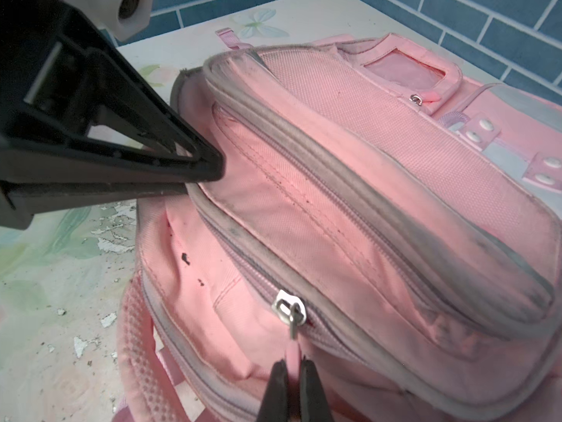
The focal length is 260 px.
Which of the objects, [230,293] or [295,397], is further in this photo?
[230,293]

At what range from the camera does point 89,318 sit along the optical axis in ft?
0.704

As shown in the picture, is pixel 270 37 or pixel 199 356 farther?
pixel 270 37

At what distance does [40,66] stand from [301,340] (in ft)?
0.427

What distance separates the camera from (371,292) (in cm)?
11.5

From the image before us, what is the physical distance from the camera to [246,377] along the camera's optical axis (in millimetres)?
118

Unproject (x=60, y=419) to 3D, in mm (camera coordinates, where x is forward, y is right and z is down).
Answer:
(178, -153, 135)

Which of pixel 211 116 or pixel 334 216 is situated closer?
pixel 334 216

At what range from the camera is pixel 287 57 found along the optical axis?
0.626ft

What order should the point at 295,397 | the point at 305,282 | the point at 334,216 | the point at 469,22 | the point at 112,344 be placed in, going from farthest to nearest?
the point at 469,22, the point at 112,344, the point at 334,216, the point at 305,282, the point at 295,397

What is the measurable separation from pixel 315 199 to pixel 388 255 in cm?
4.2

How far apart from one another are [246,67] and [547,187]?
23.5 cm

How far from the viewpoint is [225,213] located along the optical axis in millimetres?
122

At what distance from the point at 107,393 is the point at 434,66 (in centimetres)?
42.3

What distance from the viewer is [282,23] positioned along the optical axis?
19.30 inches

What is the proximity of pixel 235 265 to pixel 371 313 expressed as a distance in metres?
0.064

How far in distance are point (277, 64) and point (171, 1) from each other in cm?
45.6

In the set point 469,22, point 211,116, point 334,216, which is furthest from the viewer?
point 469,22

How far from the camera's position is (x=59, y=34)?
9.8 cm

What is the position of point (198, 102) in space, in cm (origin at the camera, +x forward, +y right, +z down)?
(16.1, -4.9, -6.0)

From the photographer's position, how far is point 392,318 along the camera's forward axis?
111 millimetres

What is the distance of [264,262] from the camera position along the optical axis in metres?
0.111

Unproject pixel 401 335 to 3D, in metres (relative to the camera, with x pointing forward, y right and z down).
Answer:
(0.107, 0.052, 0.050)
